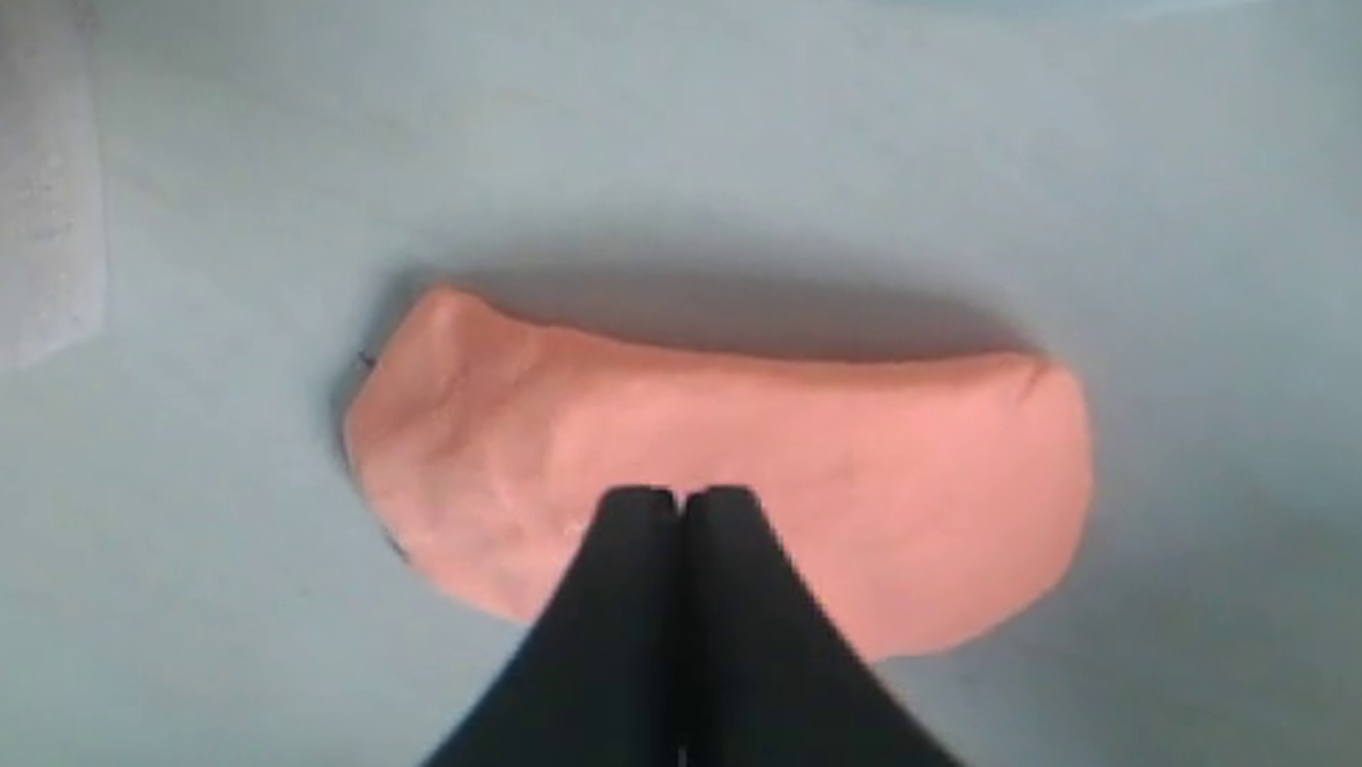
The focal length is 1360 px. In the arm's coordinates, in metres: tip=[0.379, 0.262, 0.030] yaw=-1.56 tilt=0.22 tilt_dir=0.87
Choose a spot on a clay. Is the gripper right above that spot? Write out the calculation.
Clay: pixel (892, 441)
Going straight down, the gripper lands at: (734, 429)
Gap right in the picture ≈ 0.018 m
Gap up in the picture ≈ 0.000 m
Picture right, in the arm's axes = (cos(yaw), sin(yaw)) = (cos(-1.56), sin(-1.56)) = (0.011, -1.000)
Picture up, in the arm's axes = (-sin(yaw), cos(yaw)) = (1.000, 0.011)
Move = gap right · picture right + gap up · picture up = 0.018 · (0.011, -1.000) + 0.000 · (1.000, 0.011) = (0.000, -0.018) m
Target = tip + move = (0.379, 0.262) + (0.000, -0.018) = (0.379, 0.244) m
Distance to move = √(0.000² + (-0.018)²) = 0.018 m
Lined up (within 0.02 m)? 0.018 < 0.02, so yes
